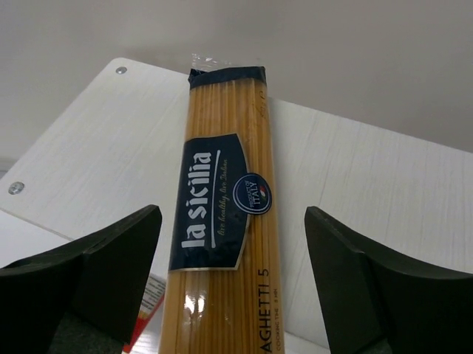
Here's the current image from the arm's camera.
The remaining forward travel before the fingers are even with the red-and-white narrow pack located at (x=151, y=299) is six centimetres.
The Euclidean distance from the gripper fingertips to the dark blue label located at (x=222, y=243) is four centimetres.
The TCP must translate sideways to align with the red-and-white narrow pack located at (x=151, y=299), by thirteen centimetres left.
